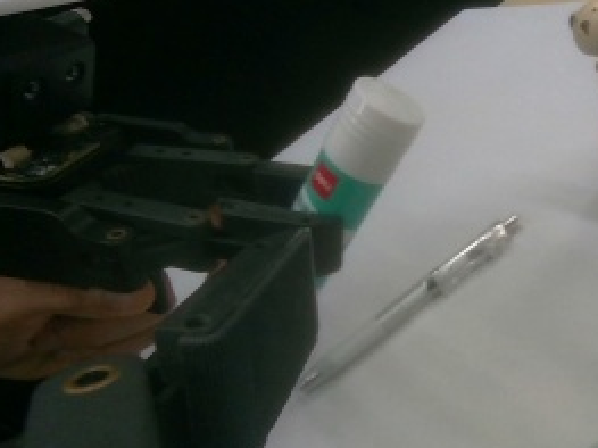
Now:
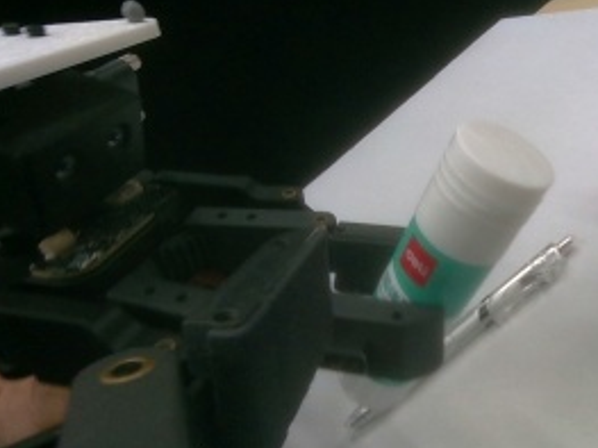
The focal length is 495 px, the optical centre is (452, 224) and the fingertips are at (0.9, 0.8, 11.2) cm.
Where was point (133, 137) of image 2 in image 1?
[85, 75]
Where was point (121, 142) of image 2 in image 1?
[76, 78]
